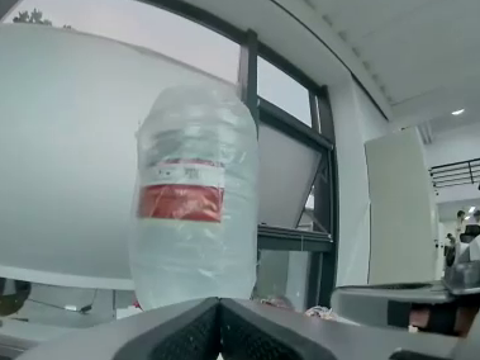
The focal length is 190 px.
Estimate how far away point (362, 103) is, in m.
1.429
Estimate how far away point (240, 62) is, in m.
1.168
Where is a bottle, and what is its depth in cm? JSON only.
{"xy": [193, 237], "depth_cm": 28.4}
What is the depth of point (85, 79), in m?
0.704
